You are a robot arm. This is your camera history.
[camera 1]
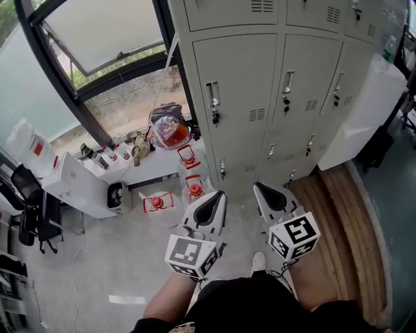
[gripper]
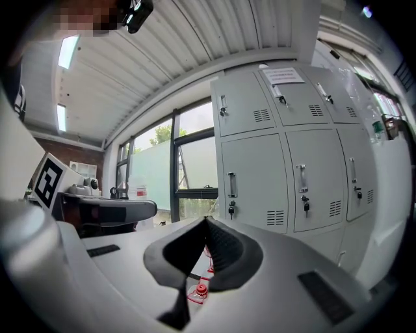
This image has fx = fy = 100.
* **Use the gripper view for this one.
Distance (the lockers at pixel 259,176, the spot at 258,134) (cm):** 18.0
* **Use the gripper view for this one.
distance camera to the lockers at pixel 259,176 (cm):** 36.6
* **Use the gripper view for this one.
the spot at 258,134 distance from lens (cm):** 38.8
